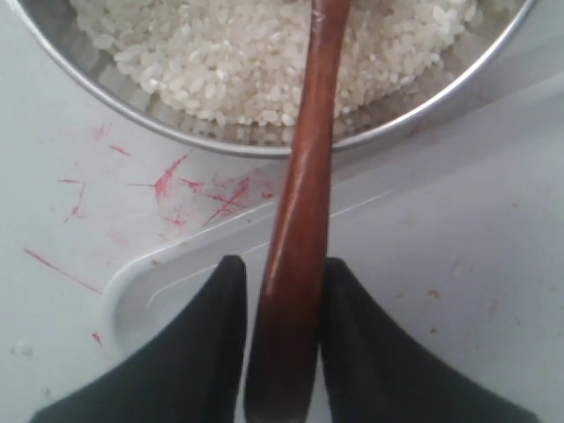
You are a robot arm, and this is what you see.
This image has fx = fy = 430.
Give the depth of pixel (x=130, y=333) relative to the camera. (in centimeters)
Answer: About 18.1 centimeters.
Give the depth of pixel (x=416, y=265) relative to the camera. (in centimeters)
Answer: About 17.8 centimeters.
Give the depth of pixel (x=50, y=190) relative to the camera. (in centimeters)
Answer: About 17.4 centimeters.
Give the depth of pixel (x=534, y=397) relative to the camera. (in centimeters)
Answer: About 18.5 centimeters.
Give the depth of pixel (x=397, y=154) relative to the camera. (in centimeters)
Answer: About 17.2 centimeters.
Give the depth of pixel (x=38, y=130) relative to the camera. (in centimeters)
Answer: About 17.2 centimeters.
